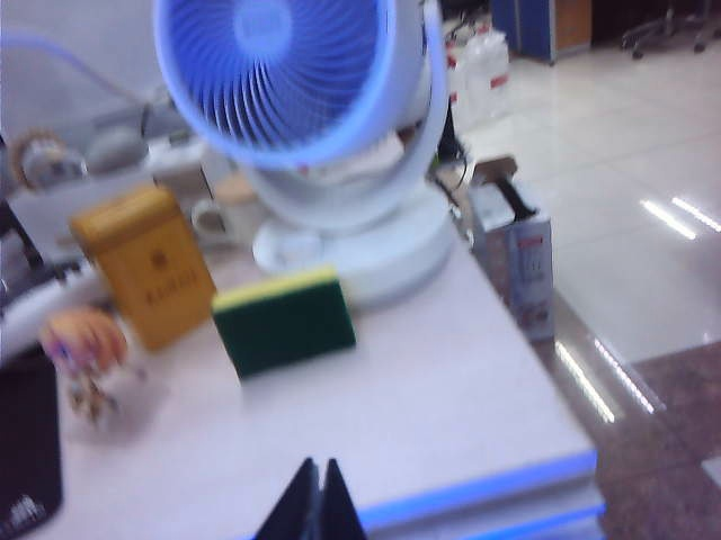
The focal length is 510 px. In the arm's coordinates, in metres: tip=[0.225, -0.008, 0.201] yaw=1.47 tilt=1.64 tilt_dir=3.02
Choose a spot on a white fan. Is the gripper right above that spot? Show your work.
White fan: pixel (291, 84)
Spot straight below the gripper: below the image
Error right in the image ≈ -0.049 m
Error up in the image ≈ 0.343 m
Image right, in the arm's axes = (cos(yaw), sin(yaw)) = (cos(1.47), sin(1.47)) = (0.101, 0.995)
Image up, in the arm's axes = (-sin(yaw), cos(yaw)) = (-0.995, 0.101)
Move = error right * image right + error up * image up = -0.049 * (0.101, 0.995) + 0.343 * (-0.995, 0.101) = (-0.346, -0.014) m
Target = tip + move = (0.225, -0.008) + (-0.346, -0.014) = (-0.121, -0.022) m
Length of the move = sqrt((-0.346)^2 + (-0.014)^2) = 0.346 m
Lined up (within 0.02 m)? 0.346 >= 0.02, so no
